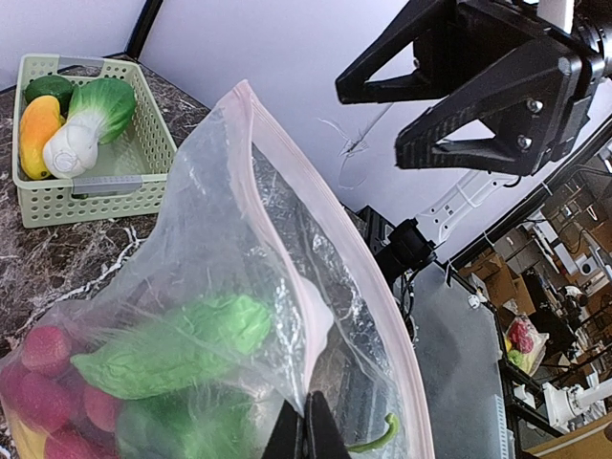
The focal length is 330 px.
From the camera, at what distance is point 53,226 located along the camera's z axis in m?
0.314

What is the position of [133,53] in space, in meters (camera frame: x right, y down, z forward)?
(-0.415, -0.448, 0.673)

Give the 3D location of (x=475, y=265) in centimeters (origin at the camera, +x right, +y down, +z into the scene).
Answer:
(181.1, 35.1, 299.6)

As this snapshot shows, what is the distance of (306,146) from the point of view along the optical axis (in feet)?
2.454

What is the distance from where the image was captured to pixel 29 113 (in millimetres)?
283

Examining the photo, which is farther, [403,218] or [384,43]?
[403,218]

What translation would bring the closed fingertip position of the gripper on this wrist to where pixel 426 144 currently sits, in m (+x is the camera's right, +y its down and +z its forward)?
(0.048, -0.087, 0.025)

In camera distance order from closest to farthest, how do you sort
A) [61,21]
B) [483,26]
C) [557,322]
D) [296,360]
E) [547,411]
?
[296,360], [483,26], [61,21], [547,411], [557,322]

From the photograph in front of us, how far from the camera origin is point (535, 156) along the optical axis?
122 millimetres

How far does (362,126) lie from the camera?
0.691 meters

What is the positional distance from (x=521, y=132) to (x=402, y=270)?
488 millimetres

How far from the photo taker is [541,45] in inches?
3.61

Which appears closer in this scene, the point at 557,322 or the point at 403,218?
the point at 403,218

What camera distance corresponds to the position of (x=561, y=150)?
0.414ft

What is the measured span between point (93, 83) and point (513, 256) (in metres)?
4.588

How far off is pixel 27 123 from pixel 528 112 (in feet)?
1.485

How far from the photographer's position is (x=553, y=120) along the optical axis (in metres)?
0.104

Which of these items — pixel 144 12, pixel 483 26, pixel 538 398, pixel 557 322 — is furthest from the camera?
pixel 557 322

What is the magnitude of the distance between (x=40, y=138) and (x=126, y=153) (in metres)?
0.173

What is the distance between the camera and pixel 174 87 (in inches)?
25.59

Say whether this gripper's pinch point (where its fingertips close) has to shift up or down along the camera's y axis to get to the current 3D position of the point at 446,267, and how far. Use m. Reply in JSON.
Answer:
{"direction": "down", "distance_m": 0.044}

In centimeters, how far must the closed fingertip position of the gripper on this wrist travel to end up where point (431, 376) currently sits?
54.6

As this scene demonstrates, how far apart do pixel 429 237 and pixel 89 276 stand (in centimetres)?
49.3

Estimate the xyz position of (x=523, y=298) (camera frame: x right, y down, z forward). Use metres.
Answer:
(2.387, 0.719, 2.854)

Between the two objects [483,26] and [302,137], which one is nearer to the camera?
[483,26]

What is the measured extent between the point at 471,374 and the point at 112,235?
731mm

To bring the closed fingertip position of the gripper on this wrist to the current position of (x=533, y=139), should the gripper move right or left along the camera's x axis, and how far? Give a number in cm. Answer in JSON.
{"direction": "right", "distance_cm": 10.3}
